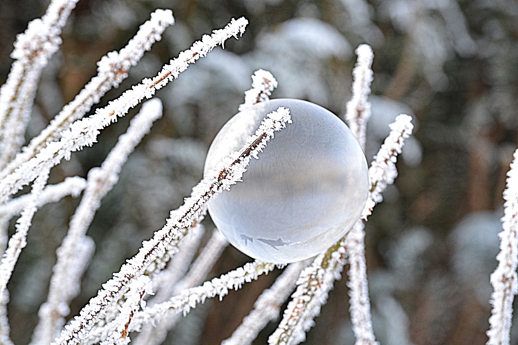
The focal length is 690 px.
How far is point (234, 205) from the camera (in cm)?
18.9
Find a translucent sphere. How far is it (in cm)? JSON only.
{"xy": [290, 184], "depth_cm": 18.4}
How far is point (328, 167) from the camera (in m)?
0.185
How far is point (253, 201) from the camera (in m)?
0.186
